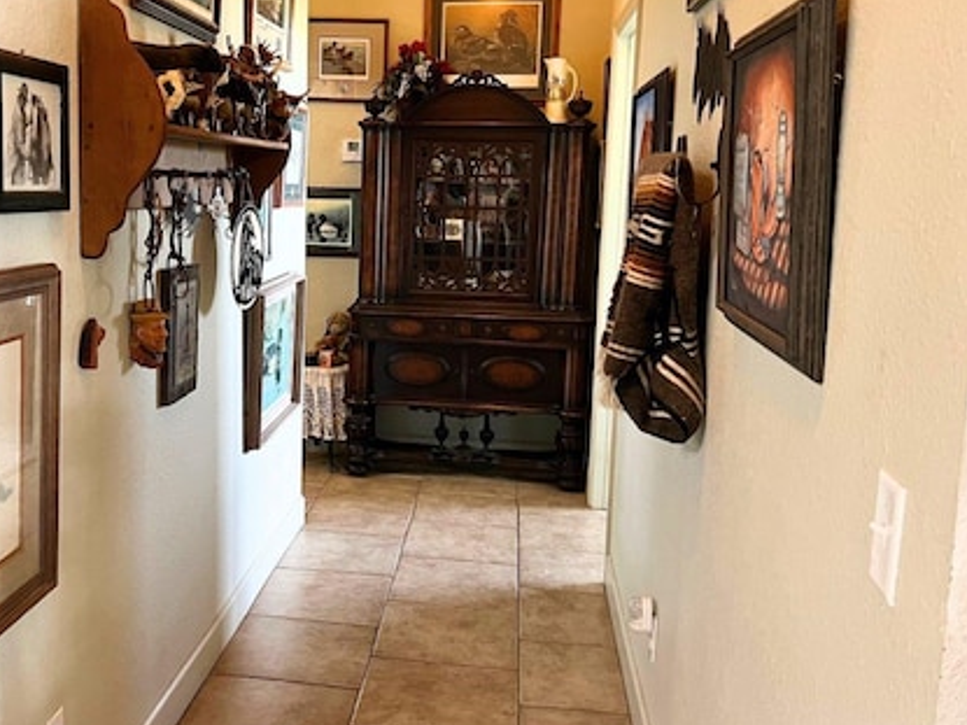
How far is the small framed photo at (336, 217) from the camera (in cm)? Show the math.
Edge pixels: (333, 188), (333, 256)
Physical span: about 33.5 cm
Span in the image = 256 - 188 = 68 px
Focal length: about 1110 px
Depth = focal length * physical span / span in the image = 1110 * 33.5 / 68 = 546.8 cm
